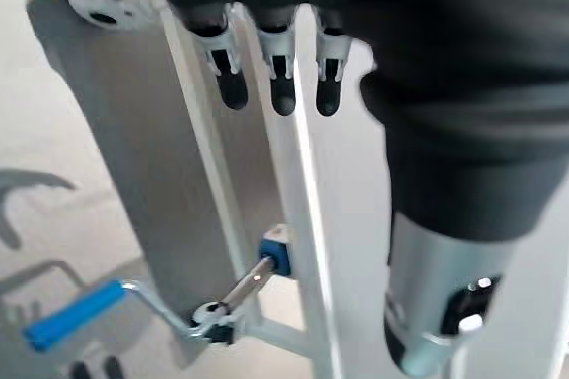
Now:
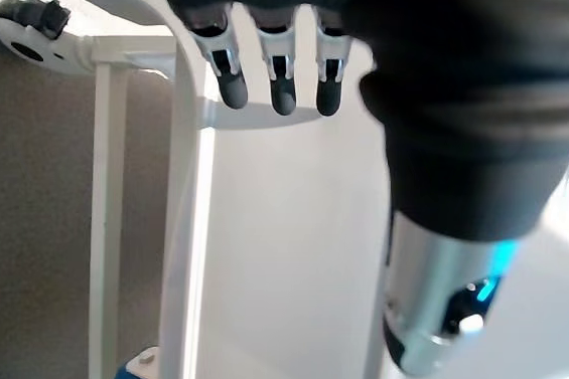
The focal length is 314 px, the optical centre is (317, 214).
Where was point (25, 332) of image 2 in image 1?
[179, 245]
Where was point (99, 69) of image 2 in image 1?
[162, 15]
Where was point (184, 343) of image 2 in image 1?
[305, 197]
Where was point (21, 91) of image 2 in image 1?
[109, 56]
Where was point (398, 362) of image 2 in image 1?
on the gripper
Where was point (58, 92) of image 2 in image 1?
[133, 49]
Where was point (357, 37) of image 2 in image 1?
on the gripper
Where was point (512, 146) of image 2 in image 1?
on the gripper
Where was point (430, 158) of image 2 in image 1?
on the gripper
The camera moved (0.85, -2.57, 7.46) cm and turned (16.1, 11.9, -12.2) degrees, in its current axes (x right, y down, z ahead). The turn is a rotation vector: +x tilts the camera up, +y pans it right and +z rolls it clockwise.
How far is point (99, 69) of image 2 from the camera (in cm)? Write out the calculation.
Same point in image 1: (162, 15)
Lens distortion: small
With the camera's turn undone = (162, 15) rotated by (-16.1, -11.9, 12.2) degrees = (139, 75)
Disparity in x = 139 − 99 = 40 px
Pixels from centre = 139 − 317 = -178 px
Depth = (focal length × move right − pixels from centre × move ahead) ÷ disparity = (314 × 0.85 − (-178) × 7.46) ÷ 40 = (266.9 − (-1327.88)) ÷ 40 = 1594.78 ÷ 40 = 39.9 cm
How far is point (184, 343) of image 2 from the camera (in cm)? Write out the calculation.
Same point in image 1: (305, 197)
Lens distortion: small
With the camera's turn undone = (305, 197) rotated by (-16.1, -11.9, 12.2) degrees = (232, 277)
Disparity in y = 277 − 343 = -66 px
Pixels from centre = 277 − 214 = 63 px
Depth = (focal length × move down − pixels from centre × move ahead) ÷ disparity = (314 × (-2.57) − 63 × 7.46) ÷ (-66) = (-806.98 − 469.98) ÷ (-66) = -1276.96 ÷ (-66) = 19.3 cm
